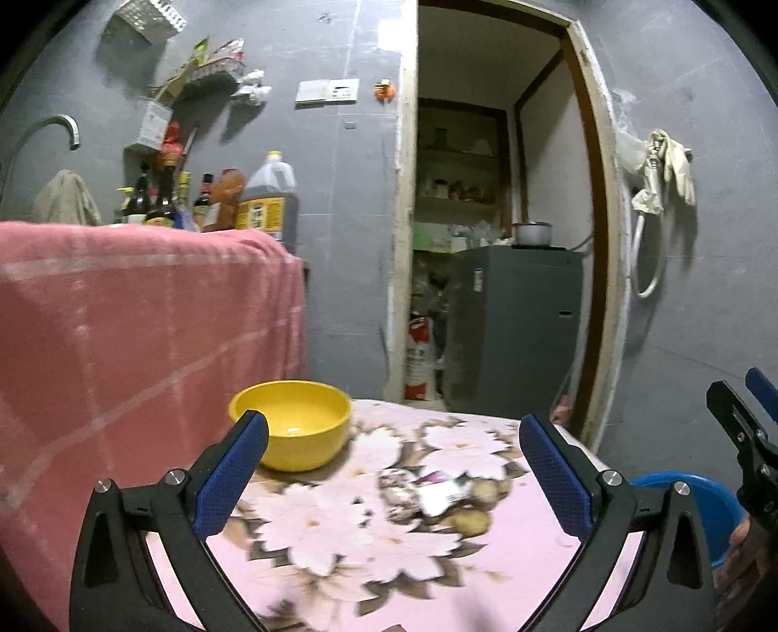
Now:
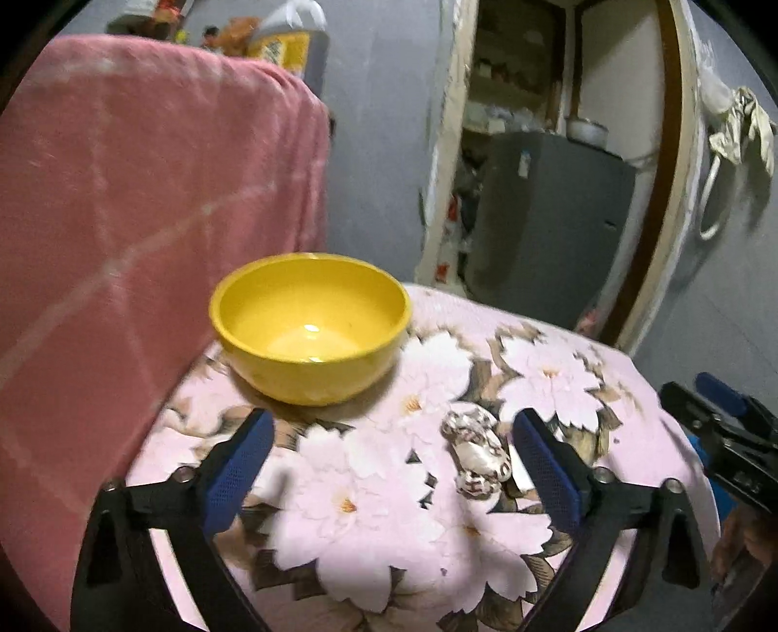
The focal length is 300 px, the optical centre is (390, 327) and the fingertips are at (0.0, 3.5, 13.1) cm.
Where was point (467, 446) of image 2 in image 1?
[389, 489]
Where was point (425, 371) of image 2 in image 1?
[368, 452]
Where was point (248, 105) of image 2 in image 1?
[245, 276]
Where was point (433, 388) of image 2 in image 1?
[373, 462]
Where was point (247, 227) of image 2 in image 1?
[248, 361]
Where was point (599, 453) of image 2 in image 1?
[503, 493]
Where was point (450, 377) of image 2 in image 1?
[384, 455]
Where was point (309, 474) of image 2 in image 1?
[288, 506]
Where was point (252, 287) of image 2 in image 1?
[252, 401]
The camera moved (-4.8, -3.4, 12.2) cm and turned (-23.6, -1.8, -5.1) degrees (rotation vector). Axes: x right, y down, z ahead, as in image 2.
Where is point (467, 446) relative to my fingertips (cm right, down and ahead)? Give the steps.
Same point in image 1: (389, 489)
Lens distortion: too large to triangulate
Depth by eye ~ 16.8 cm
Right of the camera ~ 4.7 cm
Down from the camera ~ 7.2 cm
From the fingertips = (right, down, depth) - fingertips = (4.7, 7.2, 16.8) - (0.0, 3.5, 13.1) = (4.7, 3.7, 3.7) cm
Between the fingers? no
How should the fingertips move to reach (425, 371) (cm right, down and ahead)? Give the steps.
Same point in image 1: (368, 452)
Lens distortion: too large to triangulate
Depth by eye ~ 23.1 cm
Right of the camera = (x - centre x) * depth / focal length = (425 - 390) * 23.1 / 300 = 2.7 cm
Down from the camera = (y - centre y) * depth / focal length = (371 - 327) * 23.1 / 300 = 3.4 cm
From the fingertips = (right, down, depth) - fingertips = (2.7, 3.4, 23.1) - (0.0, 3.5, 13.1) = (2.7, -0.1, 10.0) cm
Between the fingers? no
